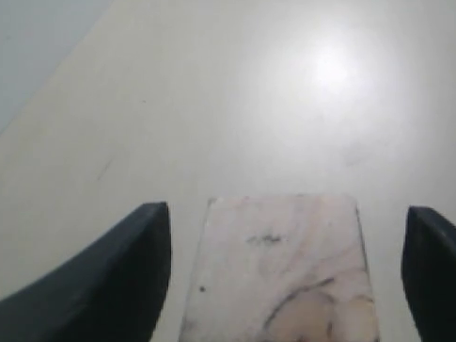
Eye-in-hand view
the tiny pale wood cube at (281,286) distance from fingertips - 22 mm
